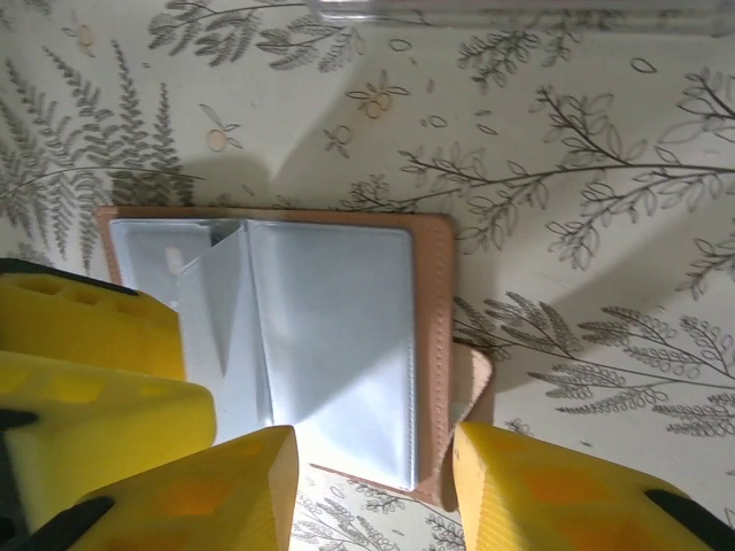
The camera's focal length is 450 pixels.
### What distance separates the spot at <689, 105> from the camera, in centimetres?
10 cm

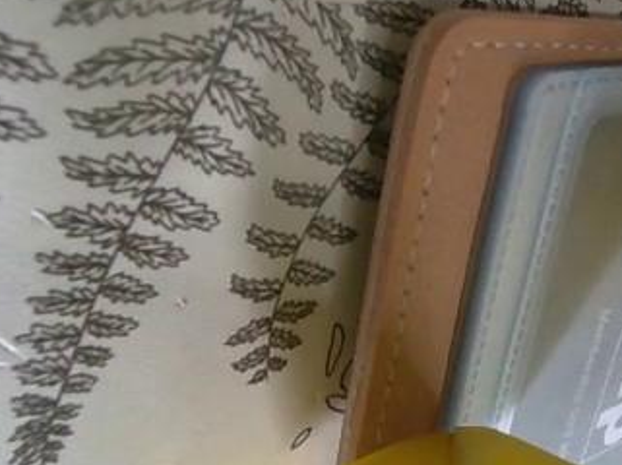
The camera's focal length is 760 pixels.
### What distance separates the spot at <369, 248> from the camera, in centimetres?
8 cm

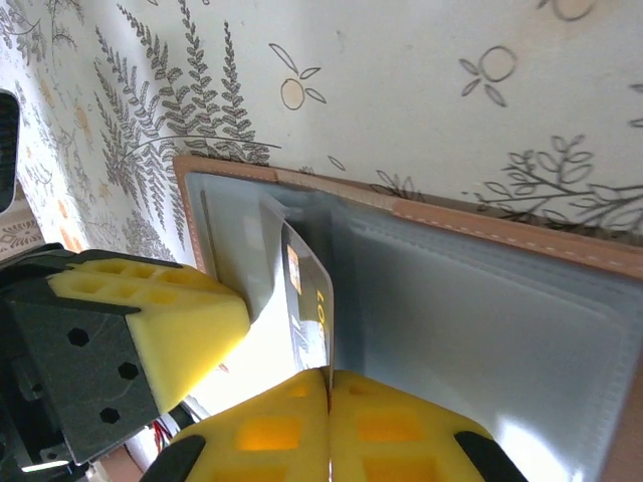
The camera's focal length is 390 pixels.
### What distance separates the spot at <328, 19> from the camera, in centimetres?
9 cm

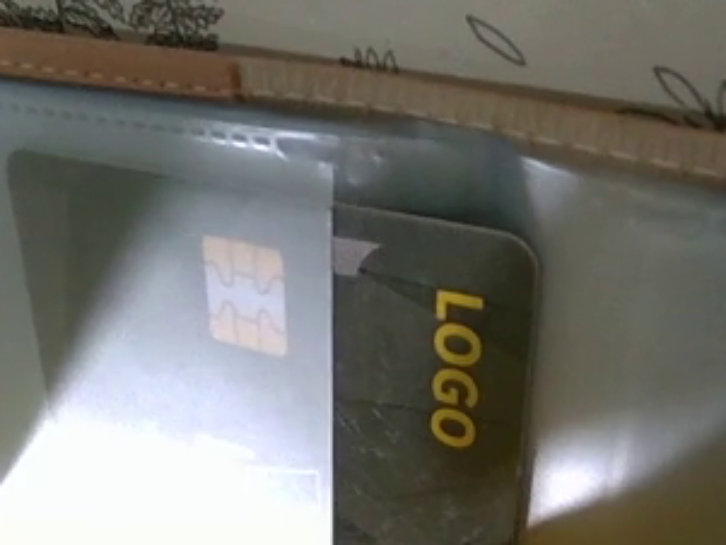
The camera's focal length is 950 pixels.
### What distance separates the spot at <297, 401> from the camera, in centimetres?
10 cm

